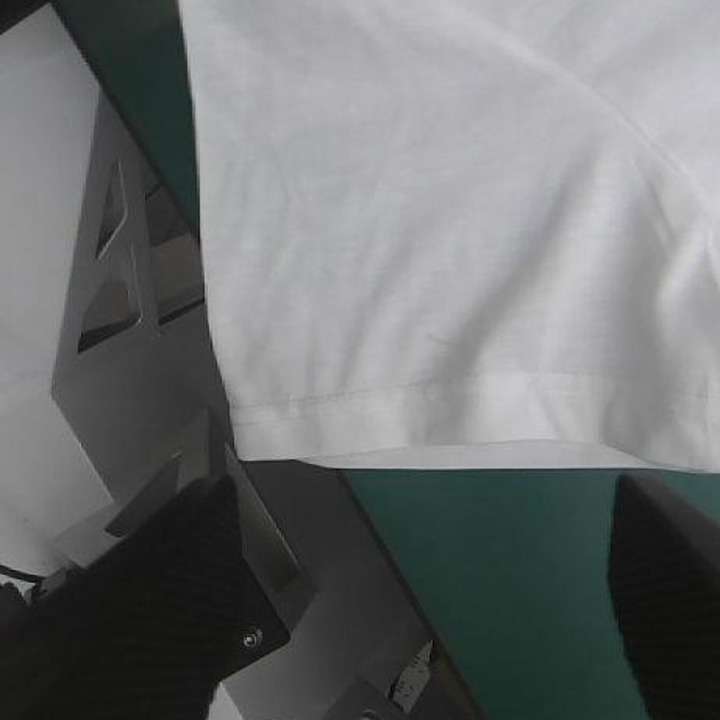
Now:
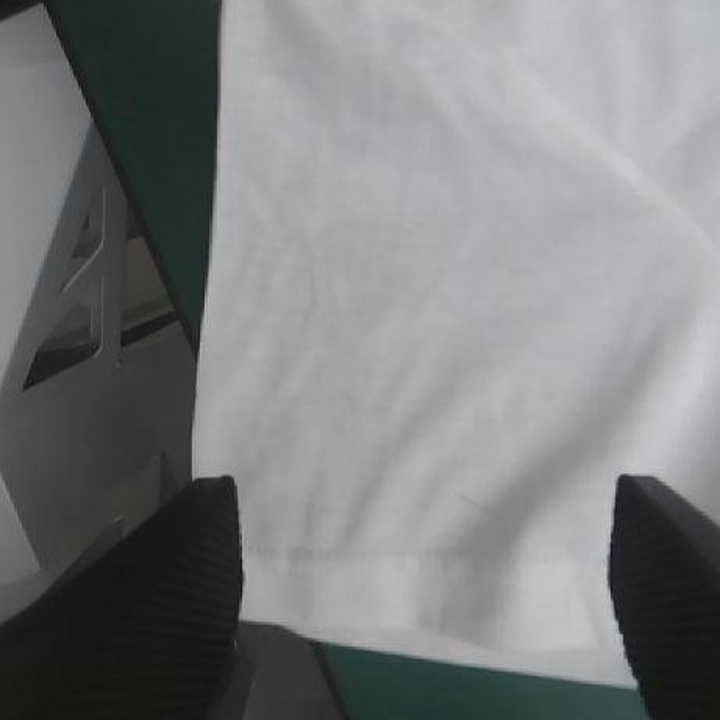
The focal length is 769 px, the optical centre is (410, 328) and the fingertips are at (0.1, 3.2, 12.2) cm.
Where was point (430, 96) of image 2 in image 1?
[352, 15]
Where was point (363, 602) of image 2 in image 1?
[362, 430]
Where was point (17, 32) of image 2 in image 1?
[28, 30]
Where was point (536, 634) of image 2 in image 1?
[501, 429]
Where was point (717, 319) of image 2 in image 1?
[614, 157]
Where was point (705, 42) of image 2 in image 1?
out of view
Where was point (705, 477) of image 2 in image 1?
[621, 286]
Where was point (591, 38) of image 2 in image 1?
out of view
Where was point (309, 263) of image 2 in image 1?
[279, 169]
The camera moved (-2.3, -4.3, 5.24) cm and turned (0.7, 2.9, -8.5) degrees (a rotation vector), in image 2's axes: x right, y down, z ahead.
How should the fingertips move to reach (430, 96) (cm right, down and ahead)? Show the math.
Same point in image 1: (352, 15)
Lens distortion: small
Without the rotation = (352, 15) rotated by (-0.7, -2.9, 8.5) degrees = (359, 17)
Disparity in y = 17 - 96 = -79 px
Pixels from centre = 17 - 328 = -311 px
Depth = (focal length * move down - pixels from centre * move ahead) / disparity = (769 * (-4.3) - (-311) * 5.24) / (-79) = (-3306.7 - (-1629.64)) / (-79) = -1677.06 / (-79) = 21.2 cm
Right of the camera = (x - centre x) * depth / focal length = (430 - 410) * 21.2 / 769 = 0.6 cm
Down from the camera = (y - centre y) * depth / focal length = (96 - 328) * 21.2 / 769 = -6.4 cm
Offset = (right, down, depth) - fingertips = (0.6, -6.4, 21.2) - (0.1, 3.2, 12.2) = (0.5, -9.6, 9.0) cm
Between the fingers? no
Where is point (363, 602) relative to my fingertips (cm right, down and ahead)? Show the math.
Same point in image 1: (362, 430)
Lens distortion: small
Without the rotation = (362, 430) rotated by (-0.7, -2.9, 8.5) degrees = (307, 429)
Disparity in y = 429 - 602 = -173 px
Pixels from centre = 429 - 328 = 101 px
Depth = (focal length * move down - pixels from centre * move ahead) / disparity = (769 * (-4.3) - 101 * 5.24) / (-173) = (-3306.7 - 529.24) / (-173) = -3835.94 / (-173) = 22.2 cm
Right of the camera = (x - centre x) * depth / focal length = (363 - 410) * 22.2 / 769 = -1.4 cm
Down from the camera = (y - centre y) * depth / focal length = (602 - 328) * 22.2 / 769 = 7.9 cm
Offset = (right, down, depth) - fingertips = (-1.4, 7.9, 22.2) - (0.1, 3.2, 12.2) = (-1.5, 4.7, 10.0) cm
Between the fingers? no
